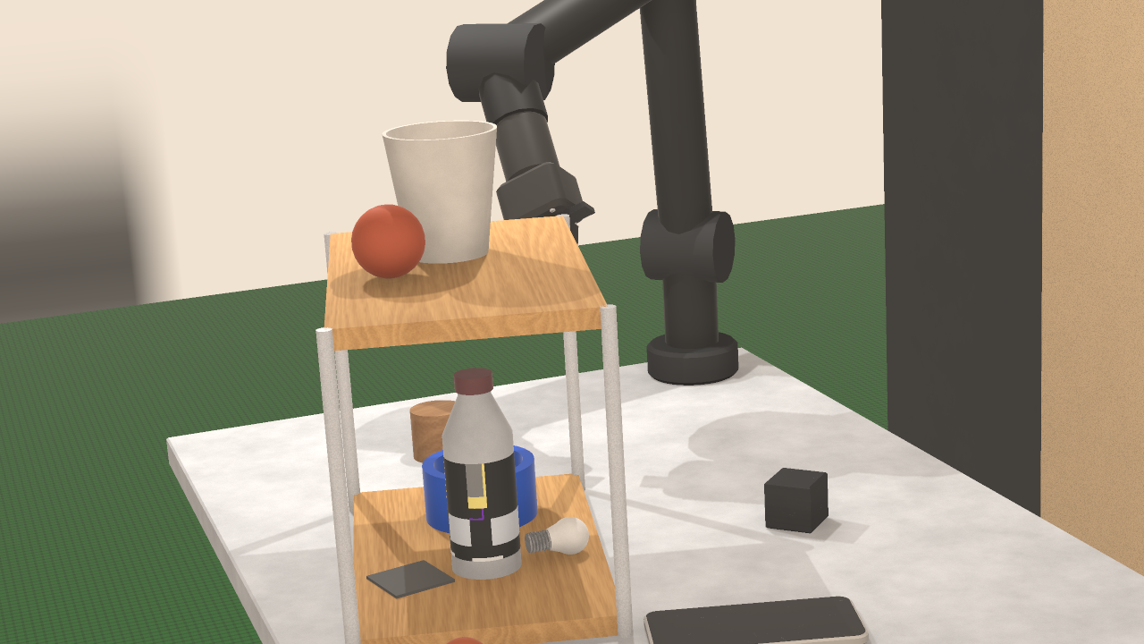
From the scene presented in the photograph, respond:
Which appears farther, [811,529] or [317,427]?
[317,427]

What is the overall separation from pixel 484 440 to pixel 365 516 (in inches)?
8.79

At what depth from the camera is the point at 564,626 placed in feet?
4.766

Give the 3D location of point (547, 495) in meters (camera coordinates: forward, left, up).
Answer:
(1.714, 0.021, -0.151)

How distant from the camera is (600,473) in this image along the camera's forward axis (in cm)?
180.8

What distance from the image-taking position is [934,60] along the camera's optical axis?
312.7cm

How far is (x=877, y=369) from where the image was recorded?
495.7cm

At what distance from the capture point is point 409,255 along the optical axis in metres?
1.491

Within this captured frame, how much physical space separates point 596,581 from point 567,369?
0.270 m

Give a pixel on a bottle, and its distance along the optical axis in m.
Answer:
(480, 481), 1.516 m

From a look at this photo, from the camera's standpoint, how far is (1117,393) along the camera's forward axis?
2.526m

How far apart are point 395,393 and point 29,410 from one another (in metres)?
0.944

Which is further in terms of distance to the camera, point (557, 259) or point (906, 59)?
point (906, 59)

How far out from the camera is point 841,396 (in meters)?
4.758

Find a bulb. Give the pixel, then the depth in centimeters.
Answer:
[559, 538], 156.2 centimeters

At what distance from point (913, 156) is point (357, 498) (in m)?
1.732

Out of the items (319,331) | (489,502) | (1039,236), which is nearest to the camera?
(319,331)

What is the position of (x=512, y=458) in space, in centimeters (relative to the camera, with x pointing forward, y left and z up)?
(153.2, 4.6, -10.6)

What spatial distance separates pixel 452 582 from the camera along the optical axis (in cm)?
153.4
